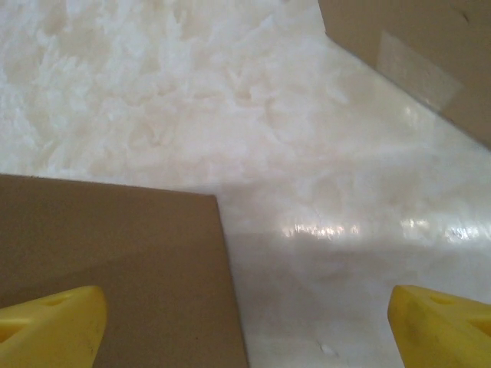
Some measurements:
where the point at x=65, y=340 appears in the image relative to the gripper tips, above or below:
below
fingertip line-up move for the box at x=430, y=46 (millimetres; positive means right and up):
(78, 71)
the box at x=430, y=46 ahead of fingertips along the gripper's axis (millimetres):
71
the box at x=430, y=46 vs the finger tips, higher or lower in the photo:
higher
